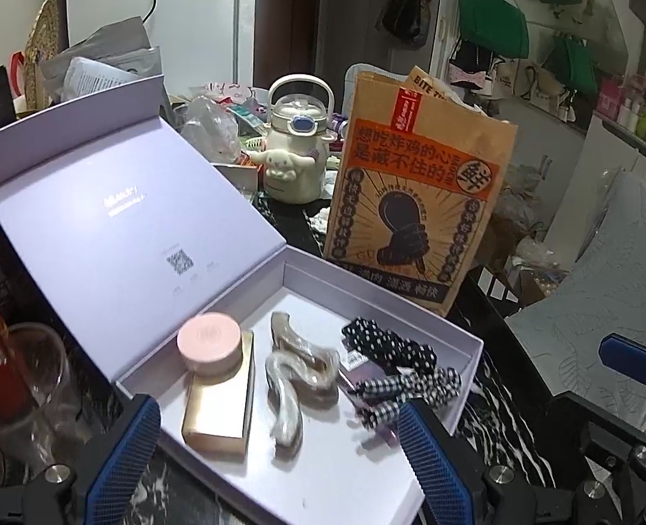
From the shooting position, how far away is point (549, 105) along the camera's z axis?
1.859 m

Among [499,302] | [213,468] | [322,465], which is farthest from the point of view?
[499,302]

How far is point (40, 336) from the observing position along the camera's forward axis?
18.5 centimetres

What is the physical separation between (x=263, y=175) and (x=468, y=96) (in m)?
1.773

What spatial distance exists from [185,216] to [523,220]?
184.4cm

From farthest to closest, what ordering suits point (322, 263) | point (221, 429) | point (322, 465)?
point (322, 263) > point (322, 465) > point (221, 429)

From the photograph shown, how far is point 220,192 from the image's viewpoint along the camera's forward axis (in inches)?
14.19

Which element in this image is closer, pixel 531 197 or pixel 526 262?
pixel 526 262

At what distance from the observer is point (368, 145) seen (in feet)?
0.995

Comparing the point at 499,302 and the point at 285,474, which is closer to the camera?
the point at 285,474

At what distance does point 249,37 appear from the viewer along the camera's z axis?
841 millimetres

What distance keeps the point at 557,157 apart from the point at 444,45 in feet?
2.984

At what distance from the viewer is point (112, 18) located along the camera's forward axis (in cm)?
65.9

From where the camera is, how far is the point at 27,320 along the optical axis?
0.286 m

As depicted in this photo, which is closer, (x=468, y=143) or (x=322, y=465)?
(x=322, y=465)

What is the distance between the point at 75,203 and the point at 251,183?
21.1 centimetres

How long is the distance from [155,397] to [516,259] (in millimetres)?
1640

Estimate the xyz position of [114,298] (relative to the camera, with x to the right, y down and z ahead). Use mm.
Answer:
(-161, 25, 246)

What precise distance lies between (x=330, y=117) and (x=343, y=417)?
410 mm

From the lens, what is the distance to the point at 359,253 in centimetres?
36.7

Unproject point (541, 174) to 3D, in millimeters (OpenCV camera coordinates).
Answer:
(1355, -568, 1892)

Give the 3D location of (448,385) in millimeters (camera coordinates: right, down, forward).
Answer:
(105, 97, 272)

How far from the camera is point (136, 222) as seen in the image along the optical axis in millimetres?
289
